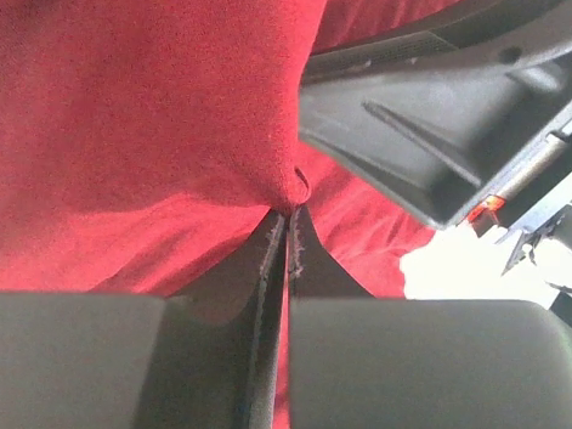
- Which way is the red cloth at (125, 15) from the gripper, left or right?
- Pretty sure it's left.
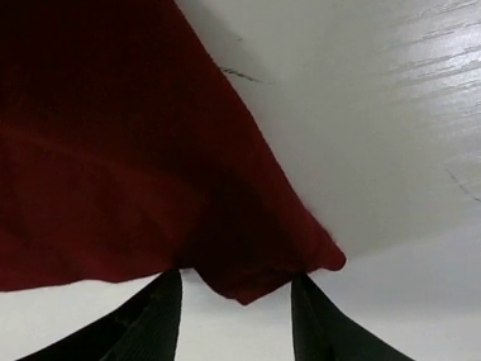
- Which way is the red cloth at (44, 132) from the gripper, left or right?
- Pretty sure it's left.
